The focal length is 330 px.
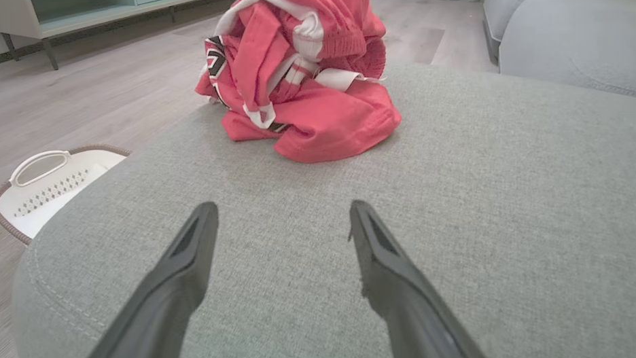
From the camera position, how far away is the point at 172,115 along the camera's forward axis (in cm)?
110.6

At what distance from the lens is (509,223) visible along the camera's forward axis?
0.208 metres

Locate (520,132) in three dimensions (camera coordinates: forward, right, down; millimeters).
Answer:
(290, 166, -38)

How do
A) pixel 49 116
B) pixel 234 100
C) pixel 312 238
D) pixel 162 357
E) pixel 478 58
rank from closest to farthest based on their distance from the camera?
pixel 162 357 → pixel 312 238 → pixel 234 100 → pixel 49 116 → pixel 478 58

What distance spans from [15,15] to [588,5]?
2.032m

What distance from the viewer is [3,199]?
57.0 cm

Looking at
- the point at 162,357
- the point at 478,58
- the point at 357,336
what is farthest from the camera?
the point at 478,58

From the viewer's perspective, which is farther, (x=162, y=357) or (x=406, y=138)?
(x=406, y=138)

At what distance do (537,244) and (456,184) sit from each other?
2.29 inches

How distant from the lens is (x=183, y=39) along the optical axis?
5.950 ft

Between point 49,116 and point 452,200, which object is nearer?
point 452,200

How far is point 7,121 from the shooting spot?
1023 millimetres

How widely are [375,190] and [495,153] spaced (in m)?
0.103

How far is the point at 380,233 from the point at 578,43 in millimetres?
853

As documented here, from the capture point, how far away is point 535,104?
34.0 cm

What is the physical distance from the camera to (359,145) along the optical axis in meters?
0.256

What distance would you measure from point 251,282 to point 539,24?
1.154m

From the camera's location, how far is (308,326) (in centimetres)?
16.1

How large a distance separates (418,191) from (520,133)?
125mm

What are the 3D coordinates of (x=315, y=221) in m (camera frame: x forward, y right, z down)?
(0.207, -0.002, 0.027)

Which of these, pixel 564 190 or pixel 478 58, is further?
pixel 478 58

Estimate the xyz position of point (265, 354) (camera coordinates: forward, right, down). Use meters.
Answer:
(0.151, -0.024, 0.082)

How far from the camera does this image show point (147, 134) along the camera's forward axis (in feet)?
3.290
